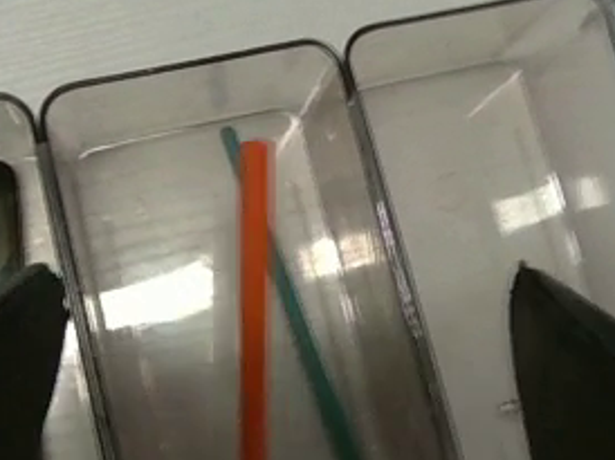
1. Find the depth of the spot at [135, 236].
27.2 cm
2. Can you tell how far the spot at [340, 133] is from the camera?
24.3 cm
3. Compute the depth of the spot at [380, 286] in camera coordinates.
25.0 cm
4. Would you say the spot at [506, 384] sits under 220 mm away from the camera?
nope
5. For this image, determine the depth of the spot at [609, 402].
10.1 cm
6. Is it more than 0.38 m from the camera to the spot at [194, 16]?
nope
